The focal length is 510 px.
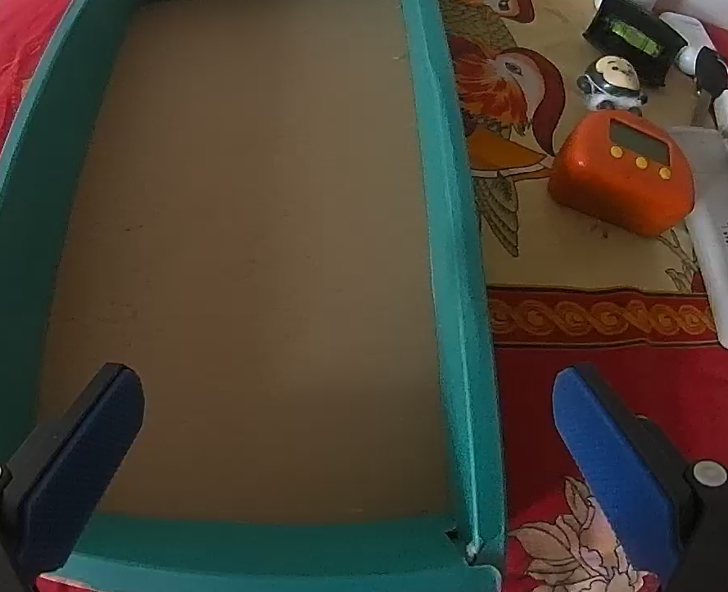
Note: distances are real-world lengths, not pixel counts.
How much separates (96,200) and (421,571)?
24.6 centimetres

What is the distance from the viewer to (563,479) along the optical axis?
0.707 feet

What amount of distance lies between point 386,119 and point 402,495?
205mm

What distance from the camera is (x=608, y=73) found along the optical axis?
0.288 m

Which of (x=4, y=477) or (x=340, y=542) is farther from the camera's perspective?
(x=340, y=542)

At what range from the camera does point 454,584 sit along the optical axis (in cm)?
14.4

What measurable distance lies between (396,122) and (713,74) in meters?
0.262

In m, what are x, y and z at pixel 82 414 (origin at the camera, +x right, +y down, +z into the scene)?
(-0.050, 0.023, 0.080)

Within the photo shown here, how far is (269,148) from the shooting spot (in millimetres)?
271

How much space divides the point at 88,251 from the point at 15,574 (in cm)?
22.9

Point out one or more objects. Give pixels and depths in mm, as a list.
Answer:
- teal box (460, 196): 195 mm

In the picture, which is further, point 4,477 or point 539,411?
point 539,411

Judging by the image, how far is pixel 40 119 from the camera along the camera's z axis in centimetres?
21.2

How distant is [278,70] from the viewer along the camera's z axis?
292 mm

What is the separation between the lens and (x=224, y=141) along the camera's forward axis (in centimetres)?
27.1

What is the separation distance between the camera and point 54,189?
0.230 metres

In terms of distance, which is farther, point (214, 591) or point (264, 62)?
point (264, 62)

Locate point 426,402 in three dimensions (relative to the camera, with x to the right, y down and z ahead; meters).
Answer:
(0.029, 0.050, 0.230)
